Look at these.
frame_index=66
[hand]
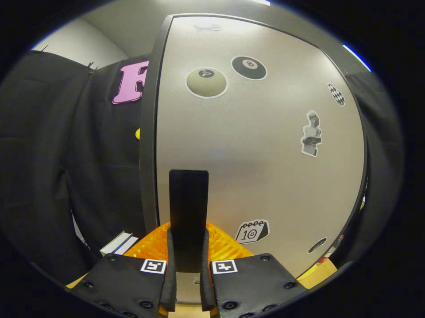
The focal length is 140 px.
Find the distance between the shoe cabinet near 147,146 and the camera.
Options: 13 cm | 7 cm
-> 13 cm
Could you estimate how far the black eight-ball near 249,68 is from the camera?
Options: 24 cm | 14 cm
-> 14 cm
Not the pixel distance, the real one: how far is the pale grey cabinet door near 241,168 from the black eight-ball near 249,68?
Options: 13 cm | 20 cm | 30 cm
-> 13 cm
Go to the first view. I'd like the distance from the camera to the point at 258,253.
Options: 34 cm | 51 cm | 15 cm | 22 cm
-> 15 cm
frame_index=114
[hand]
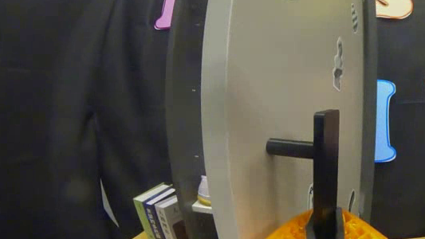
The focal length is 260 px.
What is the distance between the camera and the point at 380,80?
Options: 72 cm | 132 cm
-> 72 cm
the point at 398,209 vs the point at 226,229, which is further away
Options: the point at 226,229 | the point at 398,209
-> the point at 398,209
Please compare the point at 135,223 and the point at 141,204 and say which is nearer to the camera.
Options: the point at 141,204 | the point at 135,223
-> the point at 141,204
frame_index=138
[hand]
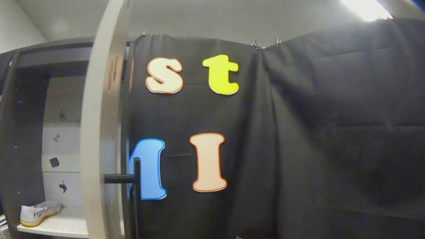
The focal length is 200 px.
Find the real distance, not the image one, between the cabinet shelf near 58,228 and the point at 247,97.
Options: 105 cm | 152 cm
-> 105 cm
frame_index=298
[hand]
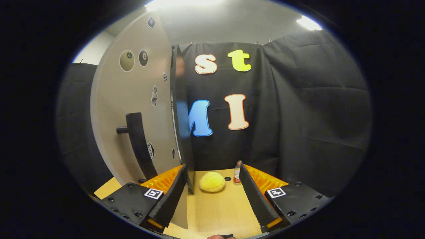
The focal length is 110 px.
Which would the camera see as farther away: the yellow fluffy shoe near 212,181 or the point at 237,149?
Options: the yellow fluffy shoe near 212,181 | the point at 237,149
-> the point at 237,149
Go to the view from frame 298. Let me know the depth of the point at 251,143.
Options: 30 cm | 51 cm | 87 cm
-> 87 cm
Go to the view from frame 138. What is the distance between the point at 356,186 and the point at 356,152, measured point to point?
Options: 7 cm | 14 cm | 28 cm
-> 14 cm
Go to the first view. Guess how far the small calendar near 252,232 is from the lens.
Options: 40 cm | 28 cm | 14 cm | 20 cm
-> 14 cm
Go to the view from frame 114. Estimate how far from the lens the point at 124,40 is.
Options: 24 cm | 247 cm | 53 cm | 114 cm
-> 114 cm
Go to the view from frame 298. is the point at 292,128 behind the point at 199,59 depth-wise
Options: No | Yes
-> No
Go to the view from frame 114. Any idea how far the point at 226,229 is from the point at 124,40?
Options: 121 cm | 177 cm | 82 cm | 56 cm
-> 121 cm
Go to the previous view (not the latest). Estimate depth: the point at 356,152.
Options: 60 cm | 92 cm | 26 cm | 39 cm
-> 60 cm
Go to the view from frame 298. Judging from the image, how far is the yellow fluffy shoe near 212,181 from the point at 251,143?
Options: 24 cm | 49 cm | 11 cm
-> 49 cm
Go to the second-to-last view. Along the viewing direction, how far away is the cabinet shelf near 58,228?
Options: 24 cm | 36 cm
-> 36 cm
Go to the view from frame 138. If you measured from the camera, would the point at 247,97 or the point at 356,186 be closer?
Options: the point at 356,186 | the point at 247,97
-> the point at 356,186
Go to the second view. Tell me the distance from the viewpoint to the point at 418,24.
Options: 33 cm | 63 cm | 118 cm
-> 63 cm
